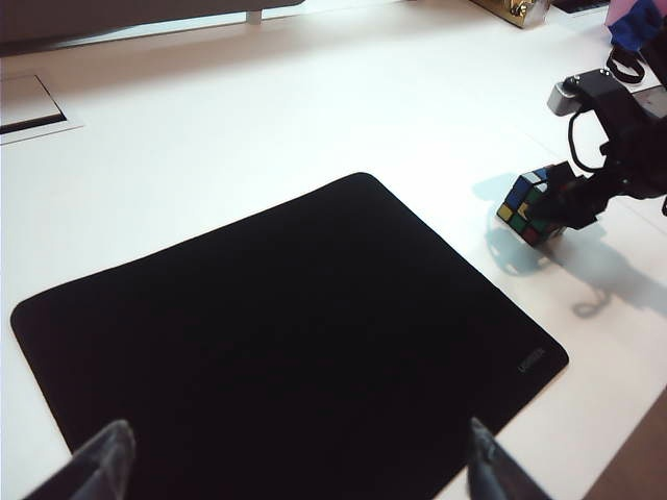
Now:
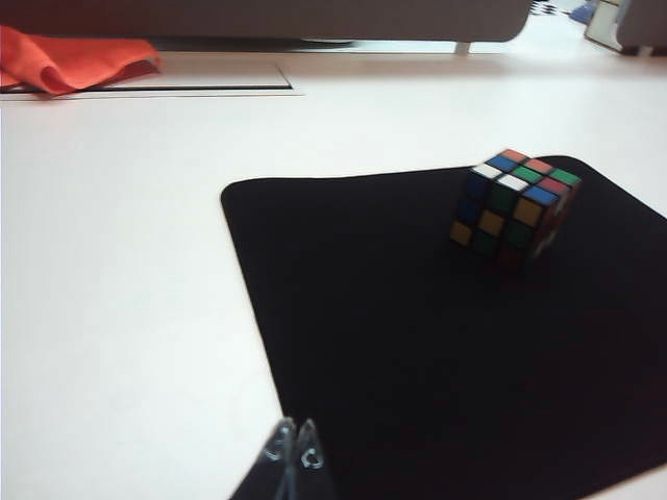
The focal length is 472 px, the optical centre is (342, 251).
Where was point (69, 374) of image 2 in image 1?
out of view
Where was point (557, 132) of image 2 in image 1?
[351, 136]
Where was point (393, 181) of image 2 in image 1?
[198, 250]
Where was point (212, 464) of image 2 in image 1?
out of view
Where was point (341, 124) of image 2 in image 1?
[132, 169]
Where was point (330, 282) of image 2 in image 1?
[149, 413]
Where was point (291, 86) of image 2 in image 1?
[63, 115]
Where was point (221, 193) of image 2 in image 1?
[10, 319]
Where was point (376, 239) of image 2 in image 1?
[189, 338]
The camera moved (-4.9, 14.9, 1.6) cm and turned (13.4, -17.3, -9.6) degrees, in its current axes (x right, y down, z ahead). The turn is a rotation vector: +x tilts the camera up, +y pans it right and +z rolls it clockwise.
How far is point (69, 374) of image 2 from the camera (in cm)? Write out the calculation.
Same point in image 1: out of view, so can't triangulate
Depth: about 23.1 cm
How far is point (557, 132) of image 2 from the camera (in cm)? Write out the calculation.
Same point in image 1: (351, 136)
Lens distortion: small
With the camera's turn undone = (351, 136) rotated by (-13.4, 17.3, 9.6) degrees = (507, 261)
Shift in y = 261 - 132 = 129 px
Pixels from centre = 261 - 251 = 10 px
Depth = (focal length * move down - pixels from centre * move ahead) / shift = (472 * 14.9 - 10 * 1.6) / 129 = (7032.8 - 16) / 129 = 7016.8 / 129 = 54.4 cm
